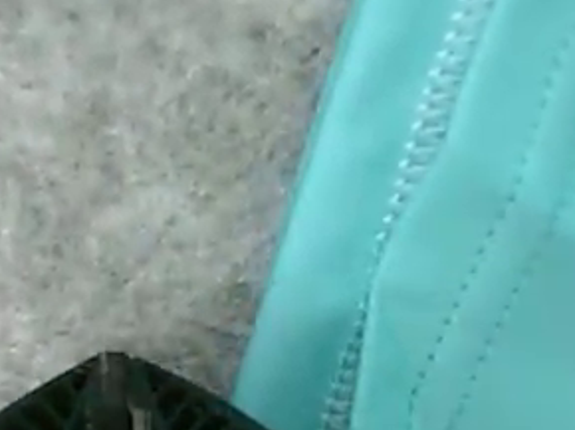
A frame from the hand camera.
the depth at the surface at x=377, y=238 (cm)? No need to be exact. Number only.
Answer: 12
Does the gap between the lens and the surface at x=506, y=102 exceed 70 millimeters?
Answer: yes
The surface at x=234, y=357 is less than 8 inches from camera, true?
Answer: yes
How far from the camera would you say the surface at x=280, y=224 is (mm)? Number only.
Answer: 120
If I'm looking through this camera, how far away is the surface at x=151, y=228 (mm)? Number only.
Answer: 118
